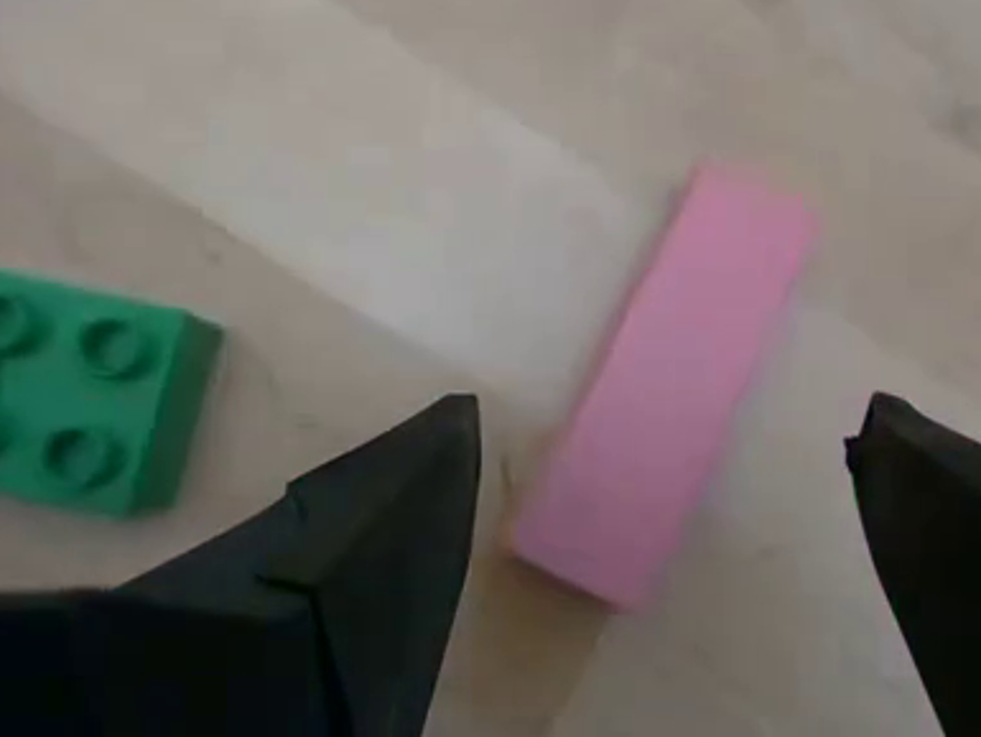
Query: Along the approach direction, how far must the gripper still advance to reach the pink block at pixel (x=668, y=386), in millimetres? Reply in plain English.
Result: 34 mm or so.
